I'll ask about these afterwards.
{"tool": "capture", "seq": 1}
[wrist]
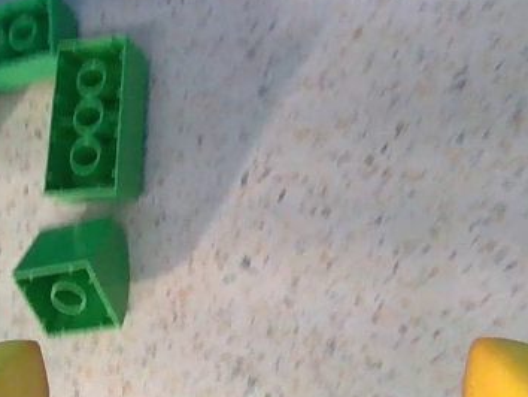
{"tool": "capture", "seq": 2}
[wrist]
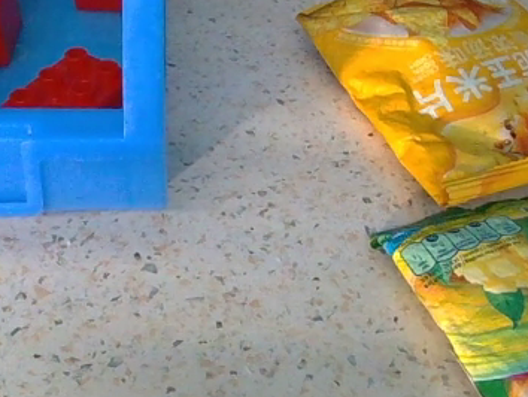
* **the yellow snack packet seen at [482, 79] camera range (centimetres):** 26
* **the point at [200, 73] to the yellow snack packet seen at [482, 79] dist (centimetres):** 13
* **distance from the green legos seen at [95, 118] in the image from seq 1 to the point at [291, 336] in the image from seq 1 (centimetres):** 11
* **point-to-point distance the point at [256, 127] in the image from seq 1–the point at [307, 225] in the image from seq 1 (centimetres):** 4
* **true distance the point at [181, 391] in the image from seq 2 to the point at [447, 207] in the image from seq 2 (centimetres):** 13
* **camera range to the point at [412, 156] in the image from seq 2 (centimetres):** 24
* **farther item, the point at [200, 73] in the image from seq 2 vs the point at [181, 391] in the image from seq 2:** point at [200, 73] in the image from seq 2
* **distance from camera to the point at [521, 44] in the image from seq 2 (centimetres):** 27
